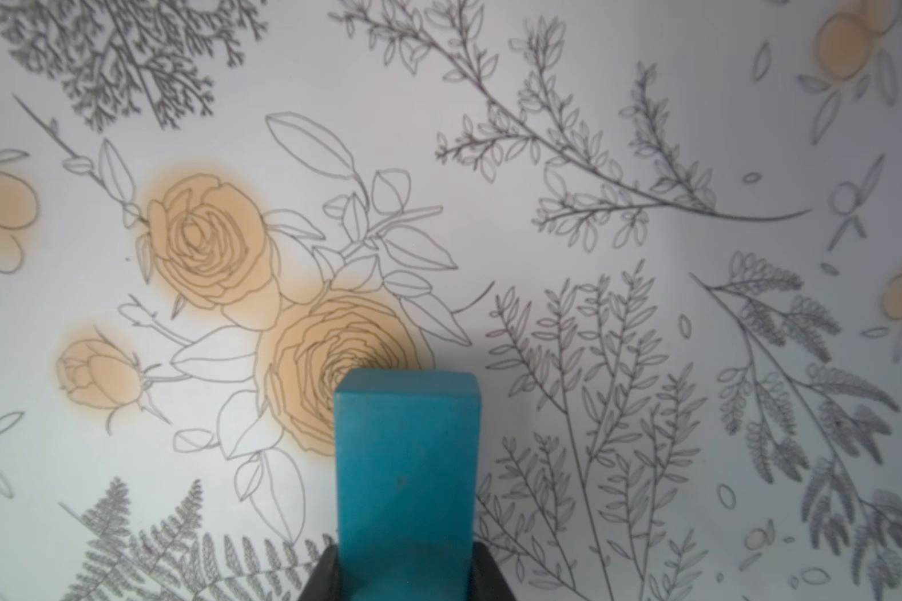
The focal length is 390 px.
### I want to know the distance between the gripper fingertips and the teal building block at (406,476). Reply in plain English.
Straight-line range from the fingertips to the teal building block at (406,476): 3.2 centimetres.

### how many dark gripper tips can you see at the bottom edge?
there are two dark gripper tips at the bottom edge.

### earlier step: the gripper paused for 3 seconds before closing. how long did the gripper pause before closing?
it paused for 3 seconds.

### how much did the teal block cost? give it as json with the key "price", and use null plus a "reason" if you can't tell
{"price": null, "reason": "can't tell the price from a photo"}

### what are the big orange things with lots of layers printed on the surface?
flowers

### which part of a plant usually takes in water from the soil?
the roots

